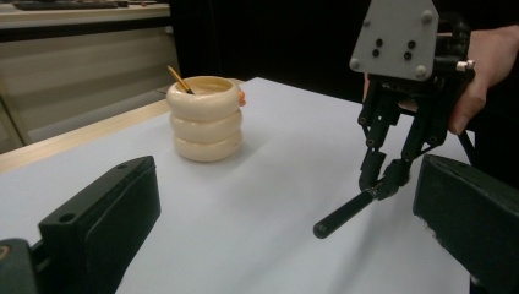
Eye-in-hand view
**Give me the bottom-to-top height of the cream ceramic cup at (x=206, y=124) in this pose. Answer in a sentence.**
Its top is 3.8 inches up.

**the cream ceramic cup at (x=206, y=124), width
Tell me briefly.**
Around 3.8 inches, I'd say.

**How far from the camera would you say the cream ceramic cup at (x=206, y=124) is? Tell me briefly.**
Close to 13.6 inches.

